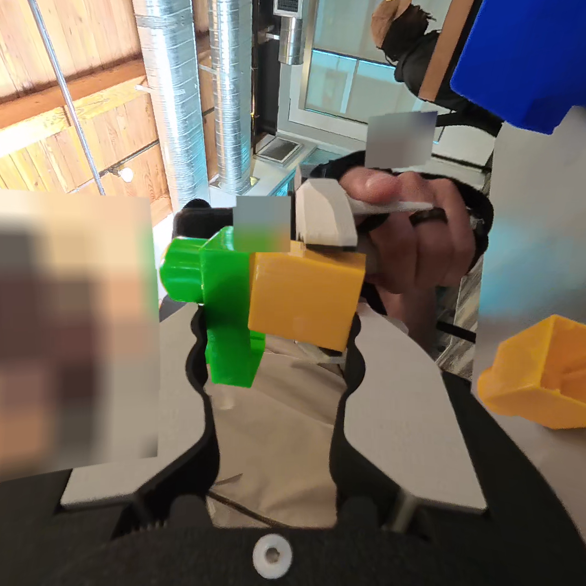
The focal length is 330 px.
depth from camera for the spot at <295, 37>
Estimated at 416.3cm.

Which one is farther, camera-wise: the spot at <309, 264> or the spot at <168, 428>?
Looks like the spot at <309, 264>.

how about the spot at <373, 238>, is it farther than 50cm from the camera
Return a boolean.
false

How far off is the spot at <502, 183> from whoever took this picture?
It's roughly 43.9cm from the lens.

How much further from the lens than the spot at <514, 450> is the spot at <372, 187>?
Depth difference is 9.2cm.

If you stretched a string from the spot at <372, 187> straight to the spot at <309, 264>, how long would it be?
~6.9cm

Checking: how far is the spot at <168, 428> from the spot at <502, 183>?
Around 49.5cm, point to point.

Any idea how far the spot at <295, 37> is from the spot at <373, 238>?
Roughly 489.6cm in a straight line.

